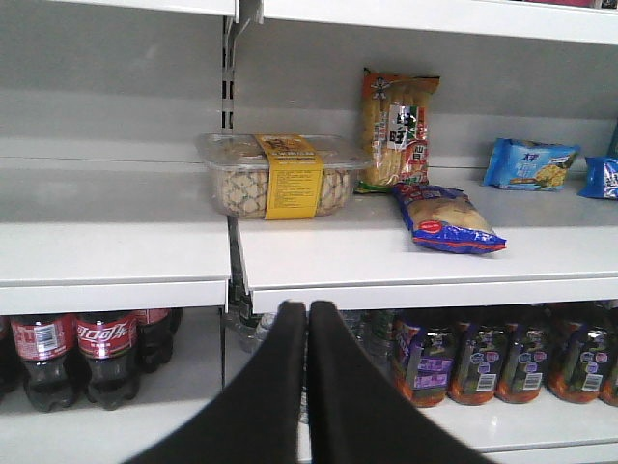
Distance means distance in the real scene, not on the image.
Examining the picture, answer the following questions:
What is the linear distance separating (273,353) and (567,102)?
3.263 ft

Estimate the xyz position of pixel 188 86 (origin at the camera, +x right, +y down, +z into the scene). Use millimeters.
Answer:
(-197, -211, 771)

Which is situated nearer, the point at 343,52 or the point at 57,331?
the point at 57,331

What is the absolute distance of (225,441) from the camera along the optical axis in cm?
6.3

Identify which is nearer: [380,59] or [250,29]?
[250,29]

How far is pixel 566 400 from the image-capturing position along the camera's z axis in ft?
2.662

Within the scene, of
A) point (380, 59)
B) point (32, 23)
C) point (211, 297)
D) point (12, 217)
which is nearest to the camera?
point (211, 297)

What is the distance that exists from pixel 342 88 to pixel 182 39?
26.9 cm

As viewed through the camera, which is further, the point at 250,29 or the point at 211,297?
the point at 250,29

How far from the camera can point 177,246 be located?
0.586 m

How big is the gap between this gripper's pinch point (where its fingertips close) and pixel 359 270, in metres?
0.453

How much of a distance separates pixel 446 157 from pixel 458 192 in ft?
0.642

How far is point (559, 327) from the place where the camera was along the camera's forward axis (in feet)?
2.530

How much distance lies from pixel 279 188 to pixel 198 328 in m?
0.369

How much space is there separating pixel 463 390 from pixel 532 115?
52.0 cm

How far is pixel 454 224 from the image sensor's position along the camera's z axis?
0.628 meters

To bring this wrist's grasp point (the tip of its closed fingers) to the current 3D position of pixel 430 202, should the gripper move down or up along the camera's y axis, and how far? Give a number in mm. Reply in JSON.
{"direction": "up", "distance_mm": 53}

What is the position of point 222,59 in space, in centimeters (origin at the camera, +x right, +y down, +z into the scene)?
(-14.2, -25.2, 76.4)

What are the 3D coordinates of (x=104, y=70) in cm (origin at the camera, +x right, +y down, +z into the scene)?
(-31.6, -22.6, 73.7)

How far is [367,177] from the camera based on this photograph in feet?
2.616

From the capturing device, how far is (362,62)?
31.89 inches

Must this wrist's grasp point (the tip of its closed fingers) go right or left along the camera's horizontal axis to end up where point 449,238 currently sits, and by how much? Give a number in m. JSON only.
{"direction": "right", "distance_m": 0.173}

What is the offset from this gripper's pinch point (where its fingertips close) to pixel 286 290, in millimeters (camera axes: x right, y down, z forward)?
(-28, 48, 403)

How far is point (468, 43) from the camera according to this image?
2.735ft

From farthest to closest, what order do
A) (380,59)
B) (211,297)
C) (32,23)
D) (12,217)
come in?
(380,59) > (32,23) > (12,217) > (211,297)

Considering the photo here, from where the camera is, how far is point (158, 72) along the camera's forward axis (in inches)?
29.65

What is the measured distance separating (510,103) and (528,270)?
42.2cm
